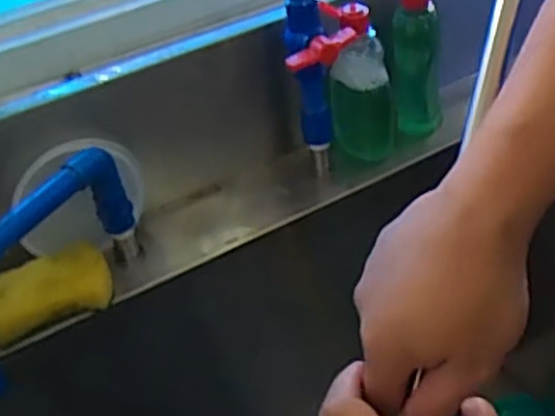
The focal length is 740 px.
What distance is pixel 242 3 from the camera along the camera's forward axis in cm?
73.3

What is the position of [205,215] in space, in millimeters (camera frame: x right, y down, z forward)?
(-67, 7, 692)

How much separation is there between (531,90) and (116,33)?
19.16 inches

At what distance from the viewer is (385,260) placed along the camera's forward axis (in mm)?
359

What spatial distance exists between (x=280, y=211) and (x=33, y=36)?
0.895ft

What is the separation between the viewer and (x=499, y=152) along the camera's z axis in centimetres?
31.4

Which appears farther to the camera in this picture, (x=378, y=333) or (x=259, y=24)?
(x=259, y=24)

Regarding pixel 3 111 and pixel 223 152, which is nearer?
pixel 3 111

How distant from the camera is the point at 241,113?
0.697 m

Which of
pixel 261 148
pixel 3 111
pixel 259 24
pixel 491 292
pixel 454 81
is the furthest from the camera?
pixel 454 81

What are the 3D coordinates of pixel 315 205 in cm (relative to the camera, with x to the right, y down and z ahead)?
(3.5, -0.3, 69.4)

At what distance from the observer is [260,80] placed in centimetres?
68.4

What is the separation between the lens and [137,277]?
0.653 metres

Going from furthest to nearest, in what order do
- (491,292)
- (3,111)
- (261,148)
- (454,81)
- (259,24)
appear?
(454,81), (261,148), (259,24), (3,111), (491,292)

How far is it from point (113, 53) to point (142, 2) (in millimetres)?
56

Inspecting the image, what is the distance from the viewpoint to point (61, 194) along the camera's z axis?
22.43 inches

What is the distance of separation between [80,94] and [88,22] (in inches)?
4.33

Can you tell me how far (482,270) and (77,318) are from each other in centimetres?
39.0

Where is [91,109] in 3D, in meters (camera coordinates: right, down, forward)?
(-0.156, -0.083, 0.626)

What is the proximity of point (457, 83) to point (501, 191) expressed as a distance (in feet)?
1.698

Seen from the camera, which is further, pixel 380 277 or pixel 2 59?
pixel 2 59

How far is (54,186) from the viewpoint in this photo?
0.563m

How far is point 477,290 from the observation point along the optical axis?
0.326 meters
